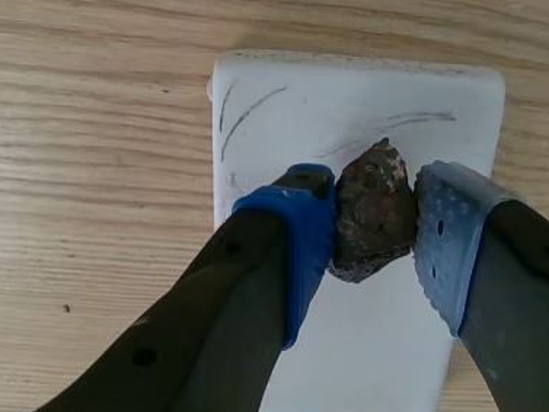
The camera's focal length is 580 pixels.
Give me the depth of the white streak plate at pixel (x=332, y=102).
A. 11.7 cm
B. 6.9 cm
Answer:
A
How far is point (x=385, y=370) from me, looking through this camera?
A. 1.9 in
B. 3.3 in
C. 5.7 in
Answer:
C
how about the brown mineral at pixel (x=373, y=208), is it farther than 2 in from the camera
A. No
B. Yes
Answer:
B
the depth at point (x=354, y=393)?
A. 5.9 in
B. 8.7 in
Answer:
A
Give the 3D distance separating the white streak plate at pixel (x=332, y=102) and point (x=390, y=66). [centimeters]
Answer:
1.4 cm
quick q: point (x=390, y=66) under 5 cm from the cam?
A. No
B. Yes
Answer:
A
